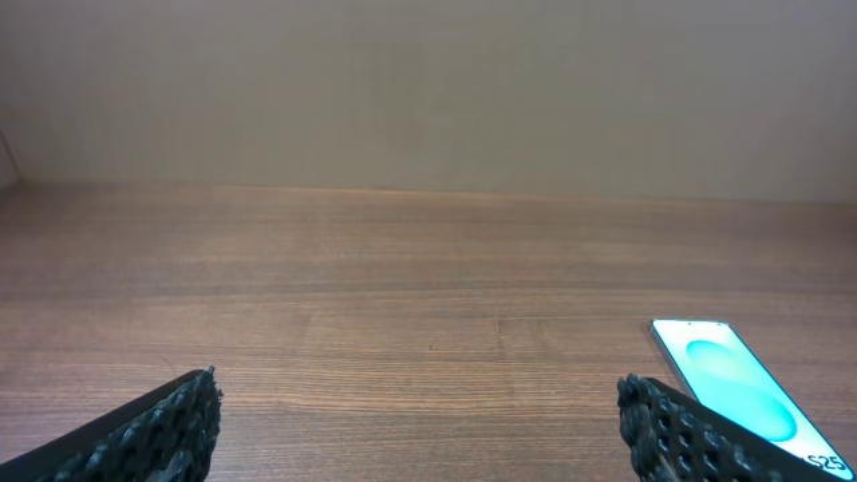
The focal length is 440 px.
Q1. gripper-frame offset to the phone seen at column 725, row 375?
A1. right by 22.9cm, then down by 16.7cm, then forward by 18.3cm

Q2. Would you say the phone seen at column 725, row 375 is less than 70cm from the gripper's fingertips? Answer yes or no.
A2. yes

